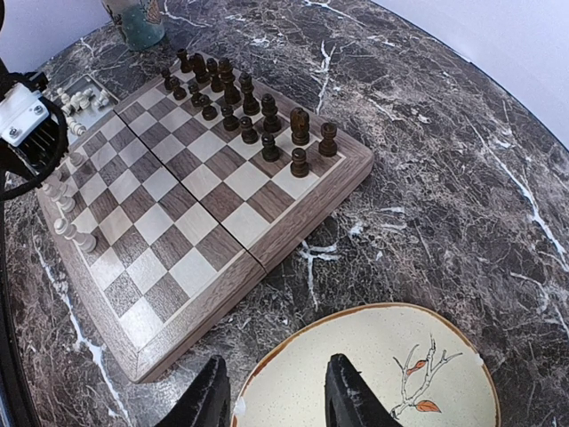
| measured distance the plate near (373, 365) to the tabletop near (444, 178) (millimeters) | 193 |
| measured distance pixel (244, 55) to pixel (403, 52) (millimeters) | 229 |
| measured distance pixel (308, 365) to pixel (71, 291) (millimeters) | 243 |
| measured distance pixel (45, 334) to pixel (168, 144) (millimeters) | 244 |
